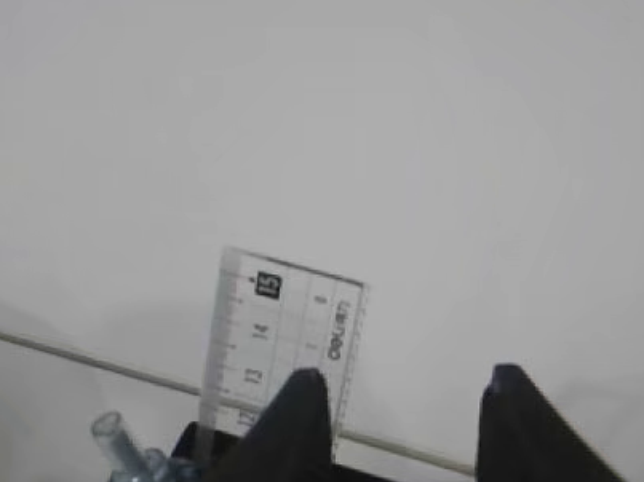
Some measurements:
gripper to the ruler: go left or go right? Answer in a sentence. The ruler lies to the gripper's left.
What's the remaining forward stroke to the ruler (millimeters)? Answer in a sentence. Counting only the direction the gripper points, the ruler is ahead of the jaw tips by 32 mm.
